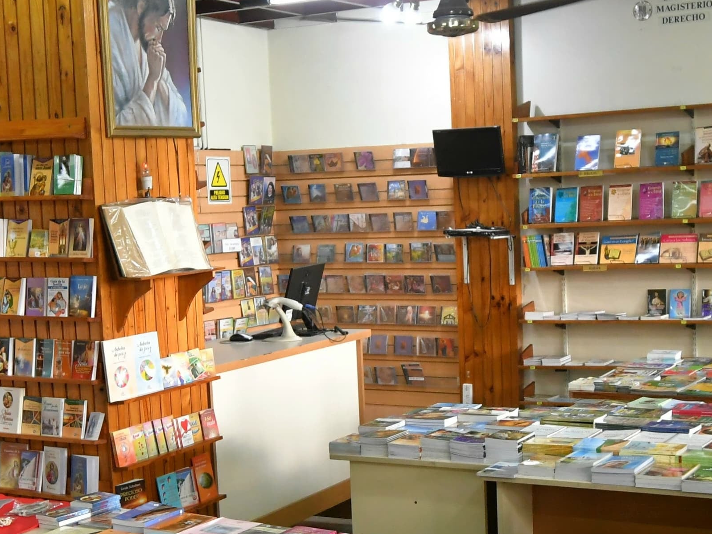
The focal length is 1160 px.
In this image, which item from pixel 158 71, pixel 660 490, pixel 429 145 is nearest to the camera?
pixel 660 490

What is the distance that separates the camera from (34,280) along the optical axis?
232 inches

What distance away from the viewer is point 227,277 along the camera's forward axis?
1046 cm

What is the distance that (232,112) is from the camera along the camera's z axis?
1073 cm

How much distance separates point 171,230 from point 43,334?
0.86 meters

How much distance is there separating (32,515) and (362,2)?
6877mm

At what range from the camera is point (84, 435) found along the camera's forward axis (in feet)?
18.7

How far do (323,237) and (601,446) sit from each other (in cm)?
669

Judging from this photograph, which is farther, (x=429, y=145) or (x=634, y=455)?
(x=429, y=145)

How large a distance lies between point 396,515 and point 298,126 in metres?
6.80

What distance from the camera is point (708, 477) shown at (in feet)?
13.0

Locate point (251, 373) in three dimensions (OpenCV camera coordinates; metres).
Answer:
(-0.62, 0.64, 6.92)

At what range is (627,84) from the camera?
932cm

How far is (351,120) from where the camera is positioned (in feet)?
35.1

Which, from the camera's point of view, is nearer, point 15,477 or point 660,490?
point 660,490

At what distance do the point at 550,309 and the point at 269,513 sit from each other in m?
3.71

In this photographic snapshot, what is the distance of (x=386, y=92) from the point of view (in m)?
10.5

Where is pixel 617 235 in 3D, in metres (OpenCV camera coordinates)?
(2.14, -0.26, 9.41)

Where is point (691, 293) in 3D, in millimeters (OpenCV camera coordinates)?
(2668, 212, 9095)

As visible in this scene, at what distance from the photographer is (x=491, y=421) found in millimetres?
4995

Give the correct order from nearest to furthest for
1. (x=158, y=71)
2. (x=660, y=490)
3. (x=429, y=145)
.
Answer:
(x=660, y=490) < (x=158, y=71) < (x=429, y=145)

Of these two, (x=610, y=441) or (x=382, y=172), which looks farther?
(x=382, y=172)

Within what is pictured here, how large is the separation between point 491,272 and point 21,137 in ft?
16.6
